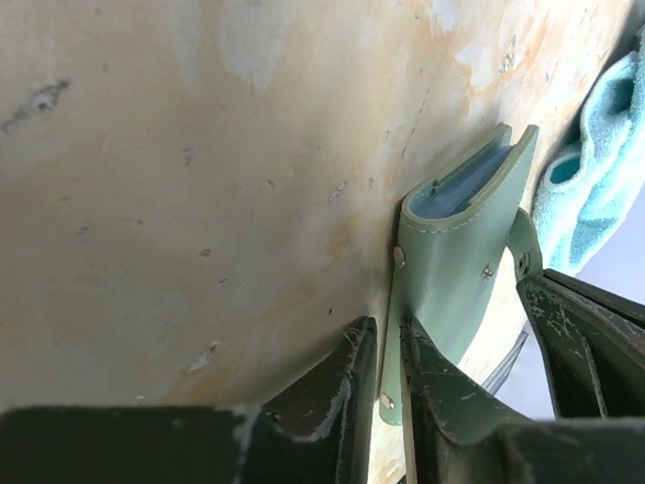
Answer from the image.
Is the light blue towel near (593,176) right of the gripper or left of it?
right
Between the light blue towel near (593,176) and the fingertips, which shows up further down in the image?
the fingertips
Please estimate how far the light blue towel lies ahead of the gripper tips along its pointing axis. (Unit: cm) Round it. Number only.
14
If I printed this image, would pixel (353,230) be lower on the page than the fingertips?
no
